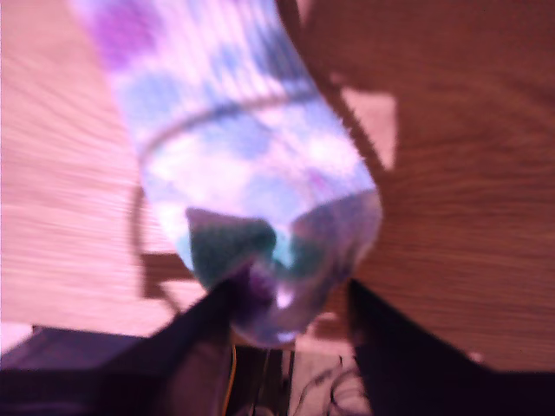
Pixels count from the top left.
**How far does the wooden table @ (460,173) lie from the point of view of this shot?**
about 0.139m

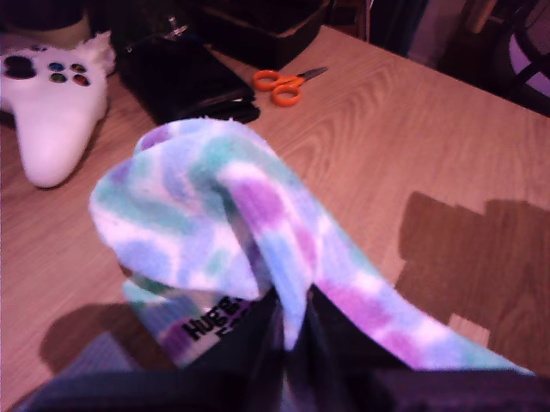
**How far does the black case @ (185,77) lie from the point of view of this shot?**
about 0.336m

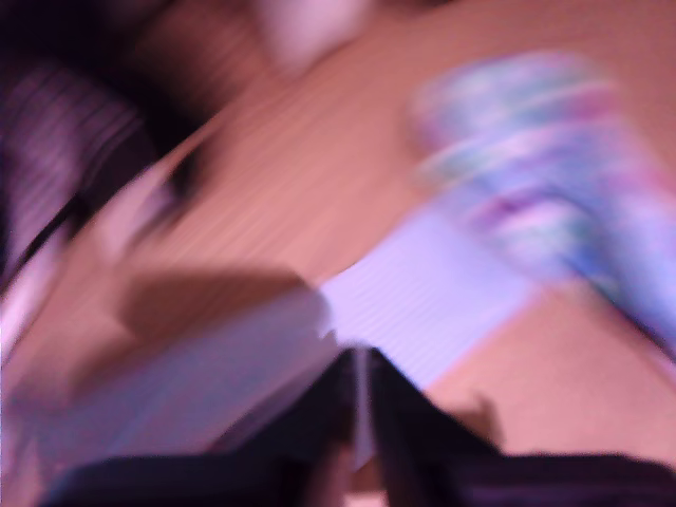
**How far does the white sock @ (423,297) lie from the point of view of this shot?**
about 0.229m

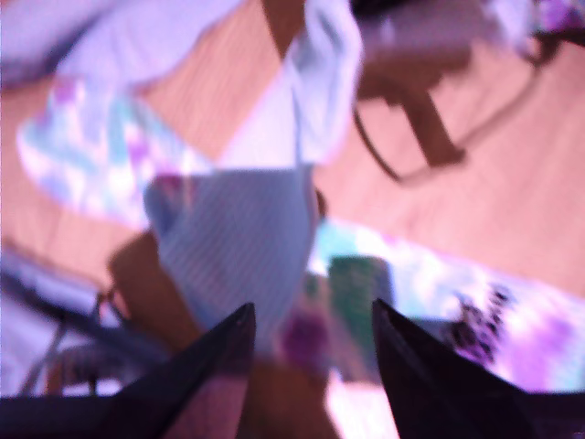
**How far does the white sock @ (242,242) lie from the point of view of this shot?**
about 0.196m

